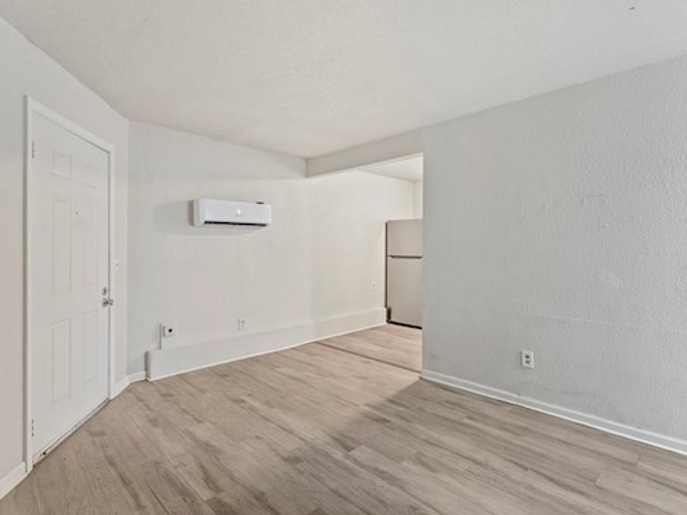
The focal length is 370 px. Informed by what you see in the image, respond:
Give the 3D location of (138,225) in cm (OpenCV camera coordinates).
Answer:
(-189, -30, 343)

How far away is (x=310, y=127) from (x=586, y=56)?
2248 millimetres

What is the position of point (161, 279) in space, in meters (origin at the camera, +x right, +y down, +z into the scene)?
(-1.75, 0.21, 3.61)

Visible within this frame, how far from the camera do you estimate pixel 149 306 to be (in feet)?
11.6

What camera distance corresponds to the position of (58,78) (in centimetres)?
232

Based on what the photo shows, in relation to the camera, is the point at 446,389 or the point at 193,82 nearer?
the point at 193,82

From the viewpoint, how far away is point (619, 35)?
77.5 inches

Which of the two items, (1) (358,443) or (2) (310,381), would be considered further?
(2) (310,381)

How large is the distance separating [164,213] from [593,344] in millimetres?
3770

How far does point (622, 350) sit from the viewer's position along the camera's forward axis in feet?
7.98

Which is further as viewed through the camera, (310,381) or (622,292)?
(310,381)

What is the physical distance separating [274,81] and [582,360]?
292cm

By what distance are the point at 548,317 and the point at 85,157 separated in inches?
141

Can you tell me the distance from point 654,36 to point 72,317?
156 inches

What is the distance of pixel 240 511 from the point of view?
179 centimetres

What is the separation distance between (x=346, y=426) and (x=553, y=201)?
2.22m

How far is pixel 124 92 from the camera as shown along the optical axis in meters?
2.74

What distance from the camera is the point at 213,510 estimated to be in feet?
5.93

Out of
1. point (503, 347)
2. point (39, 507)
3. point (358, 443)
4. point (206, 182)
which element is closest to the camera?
point (39, 507)

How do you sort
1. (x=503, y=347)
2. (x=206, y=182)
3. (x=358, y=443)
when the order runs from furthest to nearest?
(x=206, y=182), (x=503, y=347), (x=358, y=443)

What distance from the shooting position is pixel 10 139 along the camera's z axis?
1.93m

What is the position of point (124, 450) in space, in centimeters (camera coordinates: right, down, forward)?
(-134, 118, 233)

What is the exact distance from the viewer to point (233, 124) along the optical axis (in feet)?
11.4
